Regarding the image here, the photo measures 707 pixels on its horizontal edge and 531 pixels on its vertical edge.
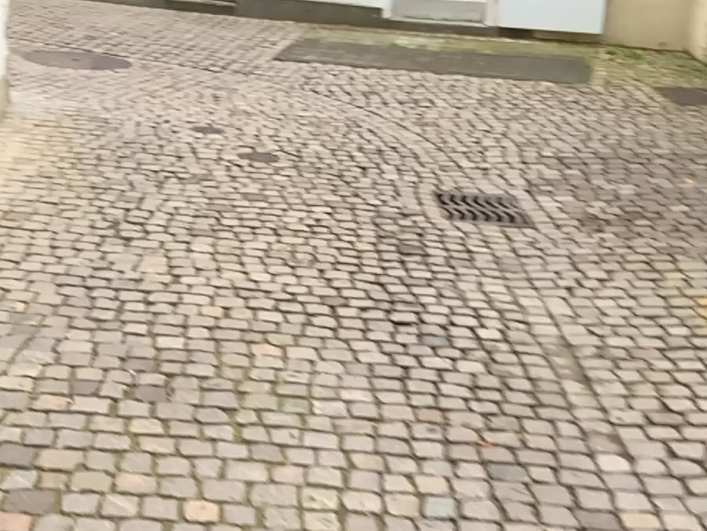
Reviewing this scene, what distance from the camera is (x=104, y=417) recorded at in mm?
3521

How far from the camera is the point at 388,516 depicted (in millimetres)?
3173

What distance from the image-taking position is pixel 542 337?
454 centimetres

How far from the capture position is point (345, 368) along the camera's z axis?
4.08 metres
